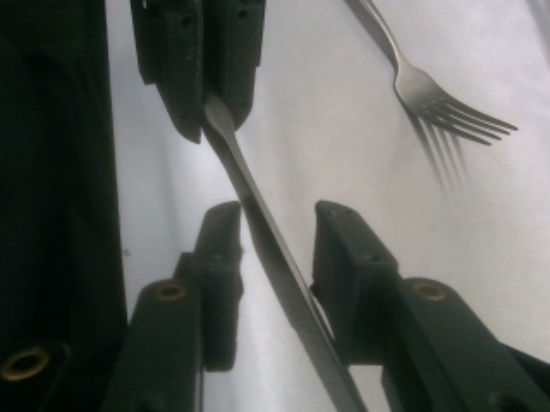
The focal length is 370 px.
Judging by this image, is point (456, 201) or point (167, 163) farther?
point (456, 201)

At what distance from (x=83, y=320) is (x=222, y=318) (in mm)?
126

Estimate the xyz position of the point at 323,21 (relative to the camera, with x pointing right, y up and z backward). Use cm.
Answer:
(2.6, 10.0, -20.4)

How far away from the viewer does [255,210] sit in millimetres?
88

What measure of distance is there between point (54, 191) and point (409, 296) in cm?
17.5

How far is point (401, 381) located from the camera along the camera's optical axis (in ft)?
0.23

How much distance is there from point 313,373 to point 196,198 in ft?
0.29

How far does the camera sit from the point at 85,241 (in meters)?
0.17

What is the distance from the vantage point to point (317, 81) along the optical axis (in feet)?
0.63

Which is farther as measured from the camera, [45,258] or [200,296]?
[45,258]

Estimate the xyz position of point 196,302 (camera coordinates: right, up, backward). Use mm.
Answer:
(-14, -17, -66)

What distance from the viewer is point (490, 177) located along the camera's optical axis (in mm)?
195

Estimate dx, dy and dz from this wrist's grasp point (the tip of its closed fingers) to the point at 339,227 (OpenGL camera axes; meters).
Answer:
(0.015, 0.002, 0.025)

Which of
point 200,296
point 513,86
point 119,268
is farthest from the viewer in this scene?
point 513,86

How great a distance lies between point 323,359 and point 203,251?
37mm

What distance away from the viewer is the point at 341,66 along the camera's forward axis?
0.20m

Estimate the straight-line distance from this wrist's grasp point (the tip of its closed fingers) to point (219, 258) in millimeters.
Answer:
39

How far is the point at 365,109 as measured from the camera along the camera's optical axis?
0.635 feet

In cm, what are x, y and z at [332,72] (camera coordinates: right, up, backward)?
(2.9, 6.9, -19.6)

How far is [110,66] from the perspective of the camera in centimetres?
17.5

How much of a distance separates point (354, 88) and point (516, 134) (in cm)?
8.9

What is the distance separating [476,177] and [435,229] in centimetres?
3.7

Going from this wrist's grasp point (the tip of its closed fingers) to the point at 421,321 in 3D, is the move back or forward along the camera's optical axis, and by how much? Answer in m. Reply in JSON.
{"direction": "back", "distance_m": 0.049}

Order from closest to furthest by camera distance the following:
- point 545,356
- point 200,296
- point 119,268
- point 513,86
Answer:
point 200,296 → point 119,268 → point 545,356 → point 513,86

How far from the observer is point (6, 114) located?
0.18 meters

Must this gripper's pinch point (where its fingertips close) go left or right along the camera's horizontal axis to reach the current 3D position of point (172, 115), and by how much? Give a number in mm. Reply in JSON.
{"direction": "left", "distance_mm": 29}

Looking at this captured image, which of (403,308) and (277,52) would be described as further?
(277,52)
